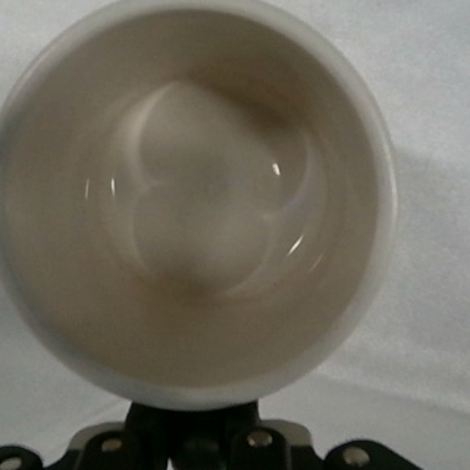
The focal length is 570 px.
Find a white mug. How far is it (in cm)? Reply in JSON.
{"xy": [193, 191], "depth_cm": 21.3}
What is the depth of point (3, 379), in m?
0.256
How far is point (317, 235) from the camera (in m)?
0.208
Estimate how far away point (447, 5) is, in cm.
23.8
